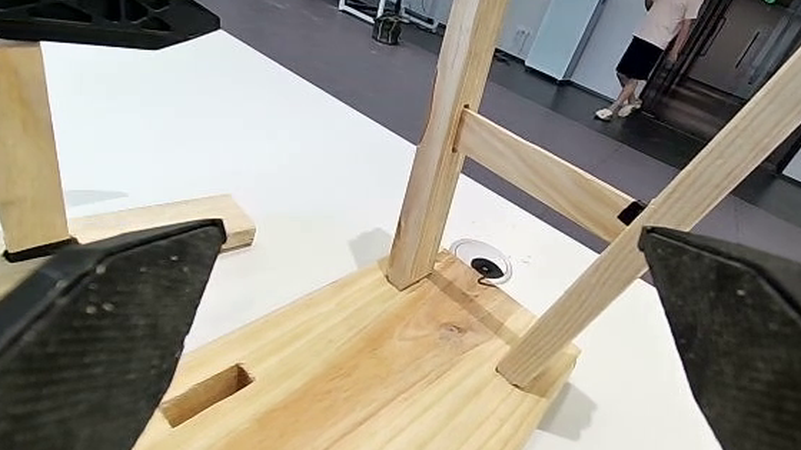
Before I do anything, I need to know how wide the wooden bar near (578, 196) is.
0.024 meters.
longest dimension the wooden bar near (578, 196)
0.103 meters.
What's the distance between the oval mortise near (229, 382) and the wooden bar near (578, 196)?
0.195 meters.
